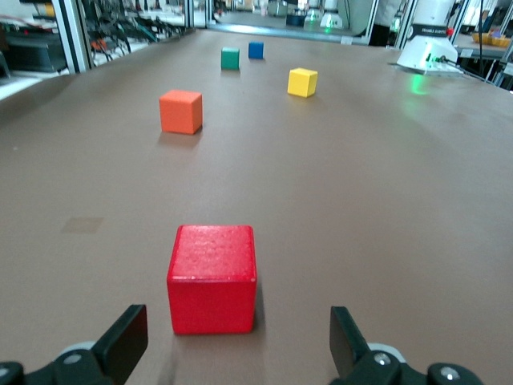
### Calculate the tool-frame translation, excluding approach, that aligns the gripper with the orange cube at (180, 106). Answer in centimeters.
It's 10.0 cm to the left and 16.3 cm up in the gripper's frame.

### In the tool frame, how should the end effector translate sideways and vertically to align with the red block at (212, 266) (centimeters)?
Aligning the claw with the red block at (212, 266) in the gripper frame takes 1.6 cm to the left and 2.1 cm up.

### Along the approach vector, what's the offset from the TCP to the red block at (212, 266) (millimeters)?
The red block at (212, 266): 15 mm.

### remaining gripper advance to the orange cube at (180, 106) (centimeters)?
Roughly 28.5 cm.

